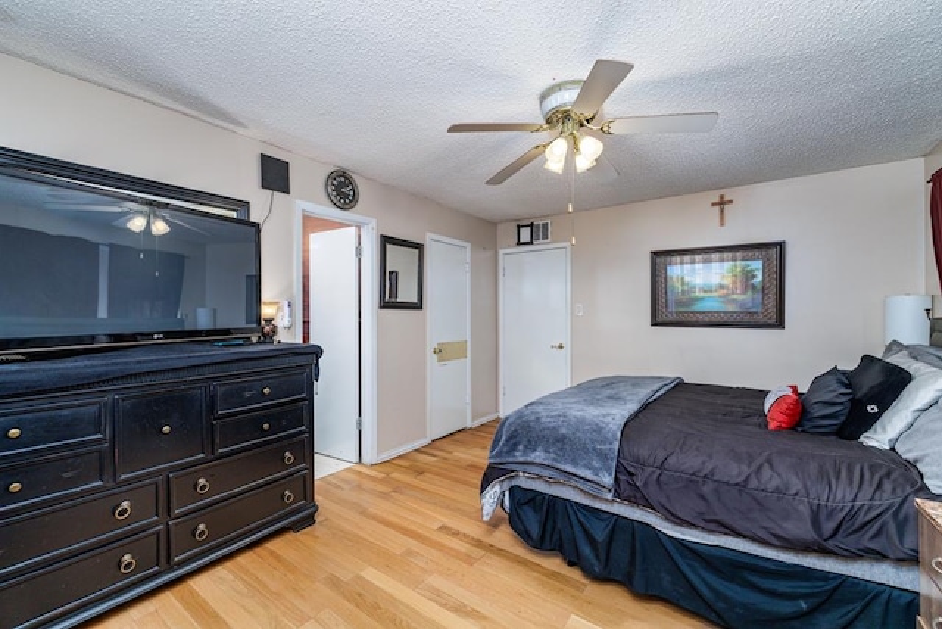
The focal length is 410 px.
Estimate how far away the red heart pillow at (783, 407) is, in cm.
195.2
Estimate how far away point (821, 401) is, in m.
1.866
